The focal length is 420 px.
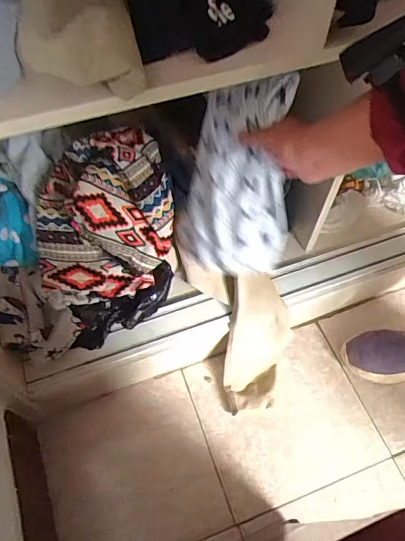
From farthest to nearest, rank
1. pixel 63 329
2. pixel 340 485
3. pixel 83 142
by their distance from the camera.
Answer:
pixel 340 485 > pixel 63 329 > pixel 83 142

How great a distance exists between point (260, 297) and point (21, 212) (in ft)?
1.388

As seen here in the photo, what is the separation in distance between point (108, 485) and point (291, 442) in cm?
33.2

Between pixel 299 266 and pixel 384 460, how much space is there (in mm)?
379

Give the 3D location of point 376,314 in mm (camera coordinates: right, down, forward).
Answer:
(373, 95, 912)

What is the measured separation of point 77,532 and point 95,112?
0.649 m

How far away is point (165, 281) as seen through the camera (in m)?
0.715

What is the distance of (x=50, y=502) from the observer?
0.702 metres

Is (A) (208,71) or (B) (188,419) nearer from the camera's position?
(A) (208,71)

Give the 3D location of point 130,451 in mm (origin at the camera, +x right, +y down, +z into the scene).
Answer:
(-128, 323, 756)

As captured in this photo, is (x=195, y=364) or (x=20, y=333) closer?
(x=20, y=333)

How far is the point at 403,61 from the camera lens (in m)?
0.356

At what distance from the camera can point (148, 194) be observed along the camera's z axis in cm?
59.3

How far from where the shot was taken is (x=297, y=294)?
0.781 metres

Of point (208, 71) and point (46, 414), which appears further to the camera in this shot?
point (46, 414)

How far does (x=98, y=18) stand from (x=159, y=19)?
0.074 meters

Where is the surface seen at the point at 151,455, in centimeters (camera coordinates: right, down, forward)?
(-9.1, 32.9, 75.6)

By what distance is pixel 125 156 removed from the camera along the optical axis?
0.590m

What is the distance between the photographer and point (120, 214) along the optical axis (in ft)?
1.978

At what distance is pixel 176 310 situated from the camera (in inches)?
29.79

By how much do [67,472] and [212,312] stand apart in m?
0.370

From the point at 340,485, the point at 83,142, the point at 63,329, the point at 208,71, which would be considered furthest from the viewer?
the point at 340,485

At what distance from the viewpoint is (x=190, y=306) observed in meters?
0.762
